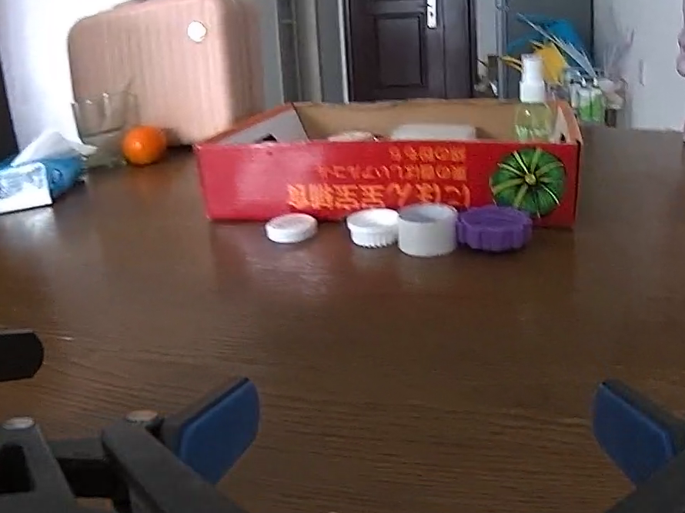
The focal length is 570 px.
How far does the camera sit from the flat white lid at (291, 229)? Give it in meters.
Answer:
0.433 meters.
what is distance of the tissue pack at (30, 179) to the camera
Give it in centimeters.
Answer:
56.4 centimeters.
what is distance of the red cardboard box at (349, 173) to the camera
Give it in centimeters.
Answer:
44.7 centimeters.
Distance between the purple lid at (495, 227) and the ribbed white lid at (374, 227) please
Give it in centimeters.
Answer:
8.9 centimeters.
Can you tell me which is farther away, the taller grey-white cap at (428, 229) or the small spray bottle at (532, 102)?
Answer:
The small spray bottle.
